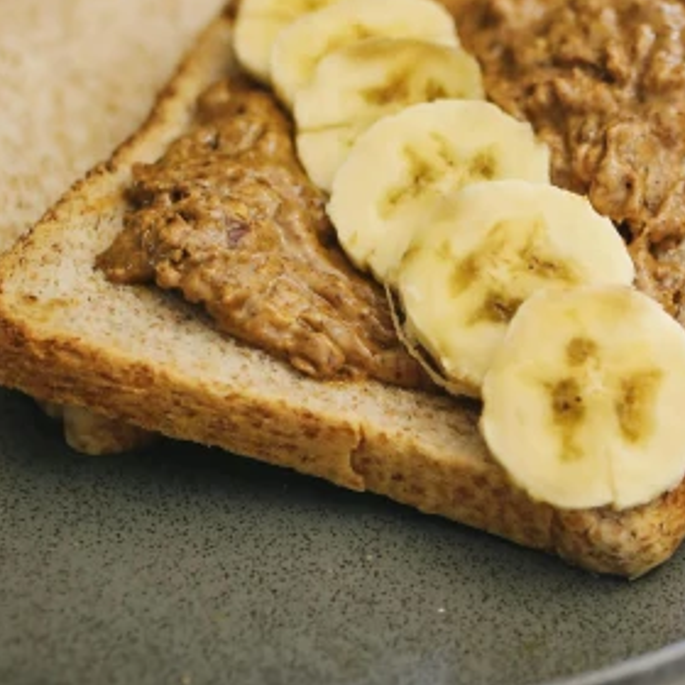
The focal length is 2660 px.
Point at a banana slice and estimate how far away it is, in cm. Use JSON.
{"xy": [497, 267], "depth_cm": 40.9}
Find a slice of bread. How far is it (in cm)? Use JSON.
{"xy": [382, 422], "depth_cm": 40.8}
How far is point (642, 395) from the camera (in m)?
0.39
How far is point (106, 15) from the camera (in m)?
0.51
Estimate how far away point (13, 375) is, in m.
0.41
